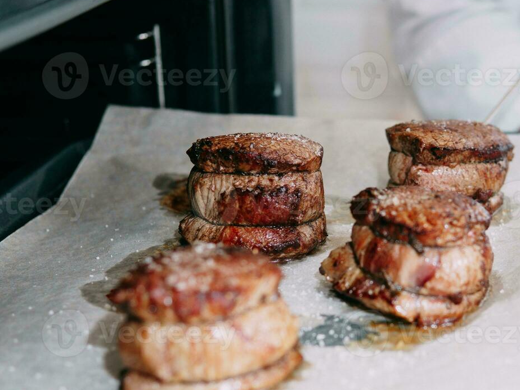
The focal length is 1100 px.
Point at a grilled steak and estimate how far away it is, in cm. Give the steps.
Position in the image: (210, 345)
Opposite edges: (120, 355), (296, 334)
Size in pixels = sqrt((296 - 120)^2 + (355 - 334)^2) = 177 px
Real size ≈ 8.9 cm
Distance from the camera = focal length * real size / size in pixels = 1100 * 8.9 / 177 = 55.3 cm
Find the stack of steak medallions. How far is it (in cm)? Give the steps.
Position in the image: (203, 326)
Opposite edges: (119, 332), (296, 321)
Size in pixels = sqrt((296 - 119)^2 + (332 - 321)^2) = 177 px
Real size ≈ 8.9 cm
Distance from the camera = focal length * real size / size in pixels = 1100 * 8.9 / 177 = 55.3 cm
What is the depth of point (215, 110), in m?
0.814
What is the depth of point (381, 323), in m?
0.618
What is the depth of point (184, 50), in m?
0.774
